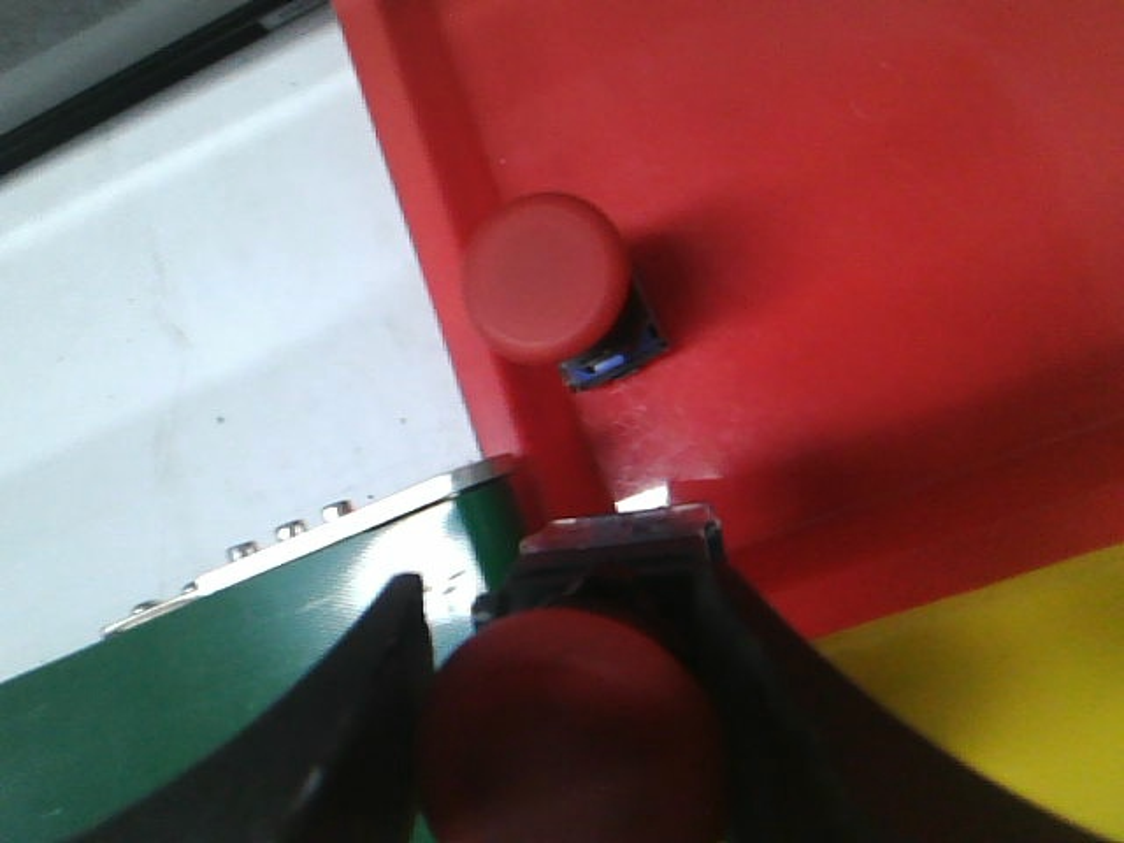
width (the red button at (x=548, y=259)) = 1.4 inches
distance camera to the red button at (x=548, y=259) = 7.4 inches
